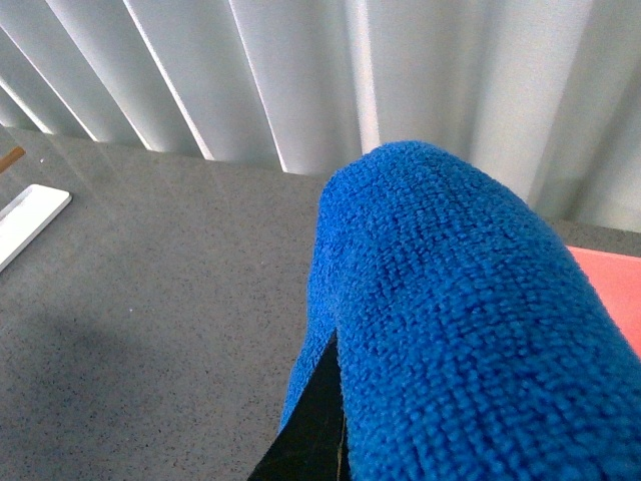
What is the distance between the camera and the spot at (462, 337)? Tell me briefly. Answer: 6.0 cm.
Looking at this photo, what's the depth of the towel located at (451, 302)? Tell me briefly. Answer: Around 6.4 cm.
Distance of the spot at (120, 331) from the lens? Tell me briefly. Answer: Roughly 51.4 cm.
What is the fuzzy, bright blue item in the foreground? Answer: A fabric item resembling a towel
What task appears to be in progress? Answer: Handling or moving a blue cloth
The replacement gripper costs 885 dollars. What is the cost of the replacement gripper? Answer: 885 dollars
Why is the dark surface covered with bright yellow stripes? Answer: It is not striped; it is plain dark grey.
